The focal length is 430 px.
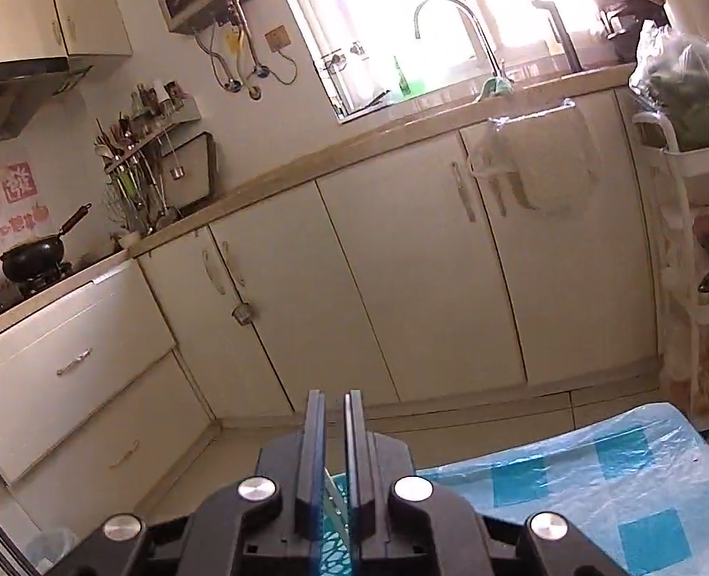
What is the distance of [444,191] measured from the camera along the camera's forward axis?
3.109ft

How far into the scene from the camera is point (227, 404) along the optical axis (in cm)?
146.3

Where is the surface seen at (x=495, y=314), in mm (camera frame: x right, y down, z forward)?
(345, 63, 1016)

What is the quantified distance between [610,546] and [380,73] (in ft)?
5.072

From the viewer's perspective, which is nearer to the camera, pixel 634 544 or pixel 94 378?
pixel 634 544

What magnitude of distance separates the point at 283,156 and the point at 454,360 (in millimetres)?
1011

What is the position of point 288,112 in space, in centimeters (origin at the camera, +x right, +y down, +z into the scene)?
(-24.3, -66.6, 153.5)

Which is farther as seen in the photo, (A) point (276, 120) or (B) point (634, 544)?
(A) point (276, 120)

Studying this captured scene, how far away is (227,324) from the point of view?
1302 millimetres

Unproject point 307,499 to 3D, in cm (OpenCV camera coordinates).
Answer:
(-0.9, 4.0, 7.5)

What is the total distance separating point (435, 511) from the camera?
0.071 m

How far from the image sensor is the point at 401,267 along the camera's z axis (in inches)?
41.44

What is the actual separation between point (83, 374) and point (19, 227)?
2.901 ft

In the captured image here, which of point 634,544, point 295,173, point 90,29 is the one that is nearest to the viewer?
point 634,544

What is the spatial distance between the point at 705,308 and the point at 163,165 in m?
1.874

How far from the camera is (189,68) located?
1560mm

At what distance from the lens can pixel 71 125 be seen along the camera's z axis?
5.493ft

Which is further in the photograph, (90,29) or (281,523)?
(90,29)

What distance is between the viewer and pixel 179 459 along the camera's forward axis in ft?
4.388

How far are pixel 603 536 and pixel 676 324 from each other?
0.660 m

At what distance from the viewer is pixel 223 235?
1181 millimetres

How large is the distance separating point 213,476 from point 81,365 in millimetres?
565

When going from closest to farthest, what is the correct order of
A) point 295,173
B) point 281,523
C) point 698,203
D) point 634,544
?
point 281,523 → point 634,544 → point 698,203 → point 295,173
